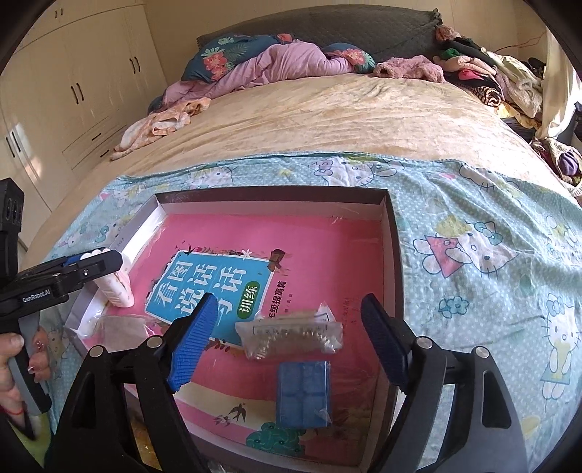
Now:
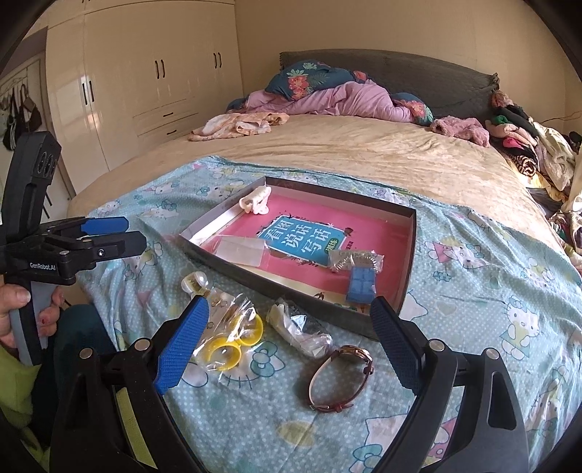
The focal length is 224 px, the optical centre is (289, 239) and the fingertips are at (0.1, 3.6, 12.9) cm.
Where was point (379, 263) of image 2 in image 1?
[336, 336]
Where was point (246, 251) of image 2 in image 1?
[129, 341]
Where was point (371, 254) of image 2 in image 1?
[315, 324]
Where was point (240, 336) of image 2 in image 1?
out of view
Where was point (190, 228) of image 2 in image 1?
[74, 311]
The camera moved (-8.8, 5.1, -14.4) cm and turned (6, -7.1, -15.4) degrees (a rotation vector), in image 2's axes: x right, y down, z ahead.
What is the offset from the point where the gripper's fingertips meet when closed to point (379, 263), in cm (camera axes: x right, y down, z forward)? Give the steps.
Same point in image 1: (336, 336)
Lens distortion: small
Without the rotation = (336, 336) rotated by (-6, 7.1, 15.4) degrees = (336, 382)
Parallax in y = 382 - 263 = 119 px
Pixels from centre = 382 - 239 = 143 px
Depth = (focal length * move down - pixels from centre * move ahead) / parallax = (224 * 5.1 - 143 * (-14.4)) / 119 = (1142.4 - (-2059.2)) / 119 = 3201.6 / 119 = 26.9 cm
Right of the camera ≈ 11.6 cm
Down from the camera ≈ 3.1 cm
Offset = (right, down, depth) - fingertips = (11.6, 3.1, 26.9) - (0.1, 3.6, 12.9) = (11.5, -0.5, 14.0) cm
Between the fingers? no
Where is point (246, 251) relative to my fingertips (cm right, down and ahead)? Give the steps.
Same point in image 1: (129, 341)
Lens distortion: too large to triangulate
Estimated depth ≈ 30.0 cm
Right of the camera = (x - centre x) * depth / focal length = (246 - 289) * 30.0 / 224 = -5.8 cm
Down from the camera = (y - centre y) * depth / focal length = (251 - 239) * 30.0 / 224 = 1.6 cm
Offset = (right, down, depth) - fingertips = (-5.8, 1.6, 30.0) - (0.1, 3.6, 12.9) = (-5.9, -2.0, 17.1) cm
Between the fingers? no
